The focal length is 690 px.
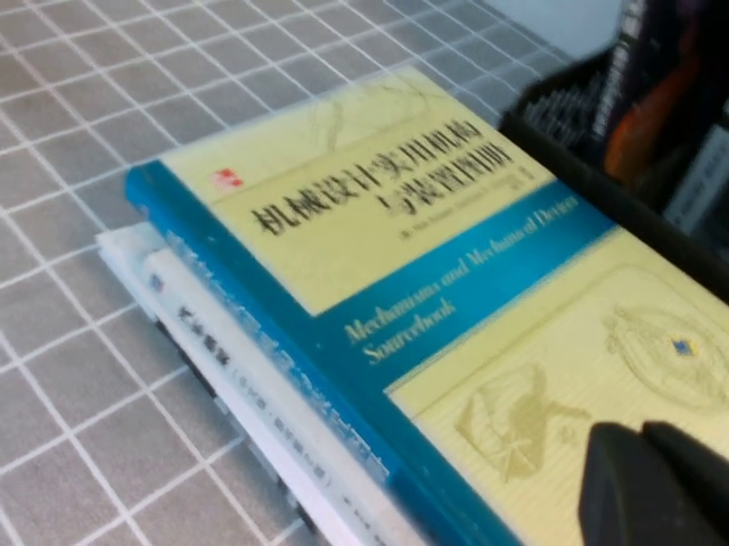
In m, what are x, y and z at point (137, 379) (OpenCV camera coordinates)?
(-0.106, 0.043, 0.329)

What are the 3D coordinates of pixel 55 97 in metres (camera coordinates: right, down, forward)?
(-0.196, -0.122, 0.445)

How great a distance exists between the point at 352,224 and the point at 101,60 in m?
0.262

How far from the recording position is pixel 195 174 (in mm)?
330

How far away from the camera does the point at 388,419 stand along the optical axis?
0.854ft

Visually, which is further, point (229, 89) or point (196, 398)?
point (229, 89)

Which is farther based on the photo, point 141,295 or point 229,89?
point 229,89

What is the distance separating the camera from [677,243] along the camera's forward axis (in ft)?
1.146

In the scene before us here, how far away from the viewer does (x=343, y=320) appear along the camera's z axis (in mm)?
287

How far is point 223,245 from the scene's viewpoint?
11.98 inches

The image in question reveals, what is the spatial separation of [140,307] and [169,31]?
0.255 metres

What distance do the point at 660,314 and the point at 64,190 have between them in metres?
0.324

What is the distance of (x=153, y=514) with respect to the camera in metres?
0.290

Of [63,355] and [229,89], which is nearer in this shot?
[63,355]

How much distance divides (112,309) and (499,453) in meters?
0.206

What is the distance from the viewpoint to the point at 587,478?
0.385 ft

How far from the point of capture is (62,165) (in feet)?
1.343

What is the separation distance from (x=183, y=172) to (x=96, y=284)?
0.080 meters

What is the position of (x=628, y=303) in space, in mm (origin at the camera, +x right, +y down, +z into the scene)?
(125, 7, 326)

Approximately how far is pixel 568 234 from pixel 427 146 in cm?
8.8

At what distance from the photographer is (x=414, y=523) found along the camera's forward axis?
251 millimetres
